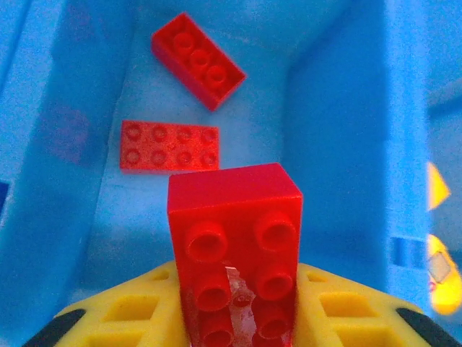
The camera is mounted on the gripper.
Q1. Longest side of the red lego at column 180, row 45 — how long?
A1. 2.6 in

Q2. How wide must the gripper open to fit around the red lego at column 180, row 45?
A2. 1.4 in

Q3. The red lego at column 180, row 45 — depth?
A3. 7.8 in

